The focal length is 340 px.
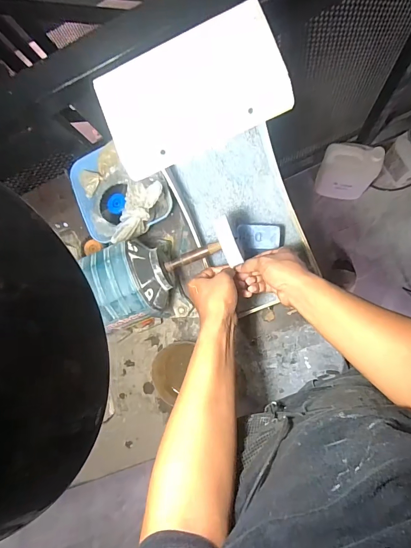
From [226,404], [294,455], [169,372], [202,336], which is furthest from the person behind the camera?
[169,372]

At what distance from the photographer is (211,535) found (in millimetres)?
315

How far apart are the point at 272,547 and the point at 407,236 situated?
1.300 metres

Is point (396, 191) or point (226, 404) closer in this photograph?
point (226, 404)

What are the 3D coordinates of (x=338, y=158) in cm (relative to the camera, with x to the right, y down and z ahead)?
(42.7, -36.5, 108.7)

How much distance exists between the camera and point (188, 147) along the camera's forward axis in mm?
372

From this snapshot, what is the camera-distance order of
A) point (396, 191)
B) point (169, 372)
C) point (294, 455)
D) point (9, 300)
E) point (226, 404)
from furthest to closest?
point (396, 191), point (169, 372), point (226, 404), point (294, 455), point (9, 300)

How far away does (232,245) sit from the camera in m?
0.526

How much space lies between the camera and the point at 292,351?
63.3 cm

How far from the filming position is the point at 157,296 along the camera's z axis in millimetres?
546

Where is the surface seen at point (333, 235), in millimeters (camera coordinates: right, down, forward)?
(505, -146, 1314)

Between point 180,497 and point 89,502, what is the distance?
4.436 feet

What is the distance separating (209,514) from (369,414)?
193 millimetres

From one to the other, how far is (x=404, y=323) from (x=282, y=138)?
0.918 m

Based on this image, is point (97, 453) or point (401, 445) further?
point (97, 453)

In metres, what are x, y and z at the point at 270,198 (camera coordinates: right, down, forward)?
(0.128, -0.145, 0.661)

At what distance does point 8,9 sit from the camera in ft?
4.571

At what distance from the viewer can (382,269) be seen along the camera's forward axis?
50.28 inches

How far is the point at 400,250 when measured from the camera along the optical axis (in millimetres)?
1281

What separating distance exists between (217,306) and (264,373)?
0.238 m

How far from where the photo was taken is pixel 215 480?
1.156 feet

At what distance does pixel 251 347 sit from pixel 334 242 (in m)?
0.824

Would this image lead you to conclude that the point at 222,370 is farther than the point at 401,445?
Yes
